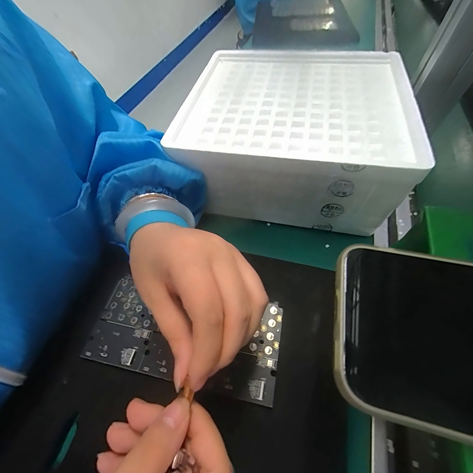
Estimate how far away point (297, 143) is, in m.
0.224
